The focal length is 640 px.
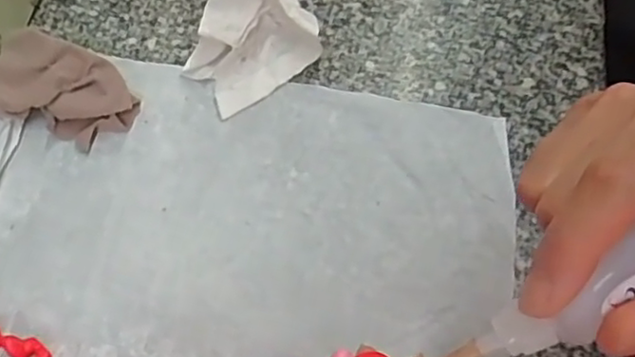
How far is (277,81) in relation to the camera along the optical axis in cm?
41.2

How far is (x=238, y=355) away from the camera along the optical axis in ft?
1.09

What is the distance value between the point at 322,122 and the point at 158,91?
0.11 m

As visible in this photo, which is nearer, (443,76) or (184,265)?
(184,265)

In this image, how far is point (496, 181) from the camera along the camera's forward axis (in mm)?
382

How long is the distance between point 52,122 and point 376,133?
7.76 inches

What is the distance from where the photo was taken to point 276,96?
40.7 cm

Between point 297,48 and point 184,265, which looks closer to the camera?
point 184,265

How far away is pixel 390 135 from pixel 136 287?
0.17 meters

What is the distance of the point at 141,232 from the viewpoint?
0.36 m

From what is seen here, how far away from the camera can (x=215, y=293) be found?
1.133 ft

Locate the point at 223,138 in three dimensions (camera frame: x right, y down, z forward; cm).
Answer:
(-5.9, -2.5, 39.5)

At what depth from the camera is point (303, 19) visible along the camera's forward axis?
1.319ft

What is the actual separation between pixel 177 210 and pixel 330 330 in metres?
0.11

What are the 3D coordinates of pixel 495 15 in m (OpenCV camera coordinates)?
(0.124, -0.113, 0.441)

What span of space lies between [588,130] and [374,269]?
171 millimetres

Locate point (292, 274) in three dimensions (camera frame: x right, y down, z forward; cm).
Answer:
(-1.4, 5.3, 35.3)

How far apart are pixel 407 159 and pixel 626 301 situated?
216 millimetres

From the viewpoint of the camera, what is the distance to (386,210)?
37.5 centimetres

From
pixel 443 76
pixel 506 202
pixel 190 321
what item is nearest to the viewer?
pixel 190 321

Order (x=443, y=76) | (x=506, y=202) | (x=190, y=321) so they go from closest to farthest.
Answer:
1. (x=190, y=321)
2. (x=506, y=202)
3. (x=443, y=76)

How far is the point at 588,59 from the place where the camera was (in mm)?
426

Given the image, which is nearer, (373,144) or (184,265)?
(184,265)
